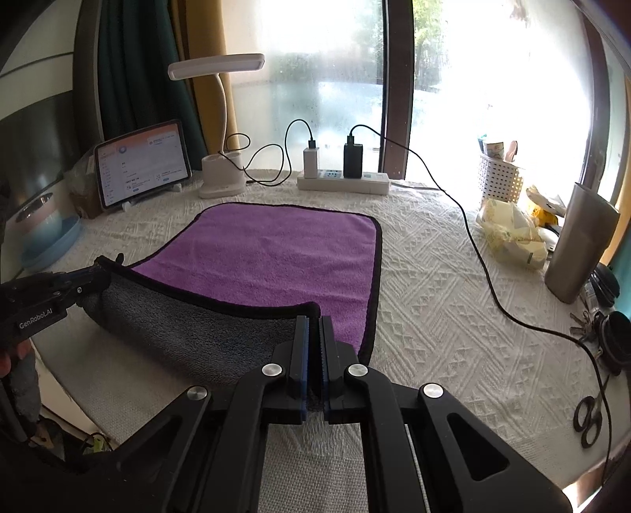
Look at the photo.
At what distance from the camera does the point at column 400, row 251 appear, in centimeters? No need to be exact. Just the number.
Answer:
30
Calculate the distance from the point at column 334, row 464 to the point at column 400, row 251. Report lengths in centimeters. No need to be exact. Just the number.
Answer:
26
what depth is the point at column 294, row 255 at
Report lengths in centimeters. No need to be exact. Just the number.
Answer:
29
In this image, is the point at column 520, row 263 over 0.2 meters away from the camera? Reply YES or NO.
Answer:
YES.
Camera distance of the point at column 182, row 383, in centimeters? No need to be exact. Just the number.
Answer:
16
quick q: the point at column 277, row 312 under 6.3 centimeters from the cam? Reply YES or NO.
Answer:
NO.
